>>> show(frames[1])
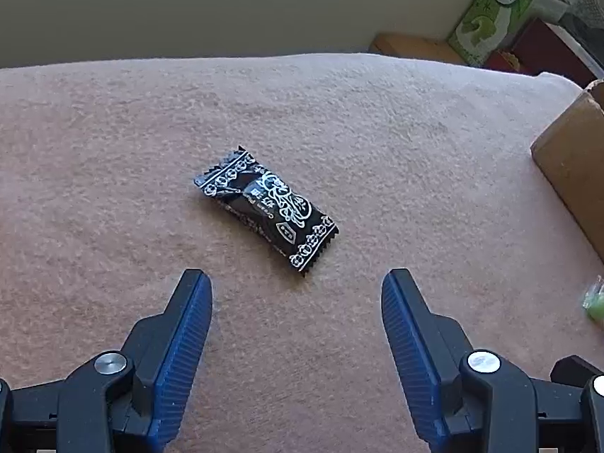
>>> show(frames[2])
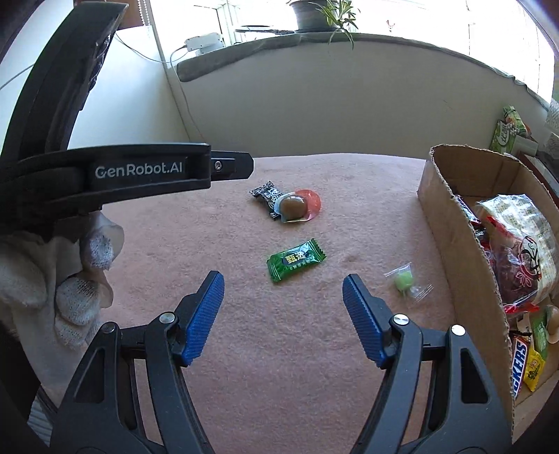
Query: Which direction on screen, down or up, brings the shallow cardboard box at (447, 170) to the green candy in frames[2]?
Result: Down
